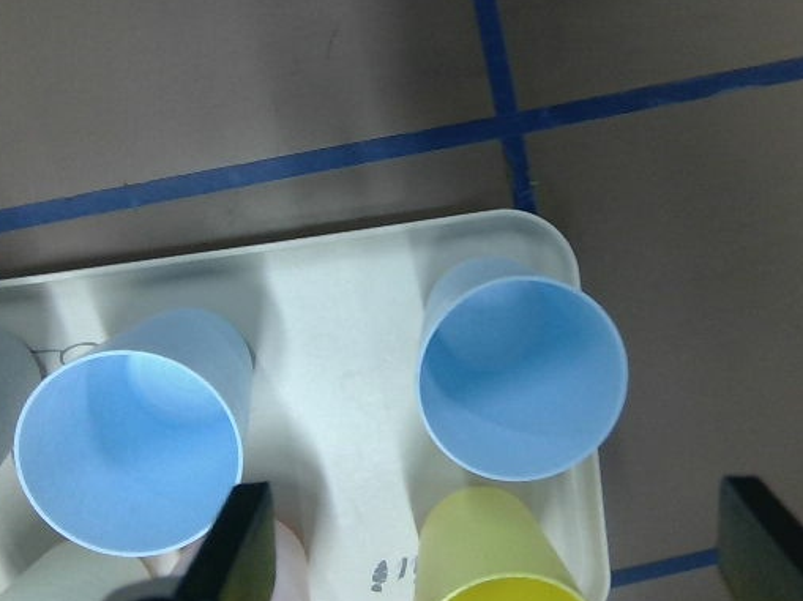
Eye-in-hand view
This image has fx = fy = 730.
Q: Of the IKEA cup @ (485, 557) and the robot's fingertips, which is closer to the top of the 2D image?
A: the robot's fingertips
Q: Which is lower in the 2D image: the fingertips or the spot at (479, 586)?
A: the spot at (479, 586)
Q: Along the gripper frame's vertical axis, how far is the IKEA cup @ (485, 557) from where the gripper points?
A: down 8.9 centimetres
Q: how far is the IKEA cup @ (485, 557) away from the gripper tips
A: around 15.6 centimetres
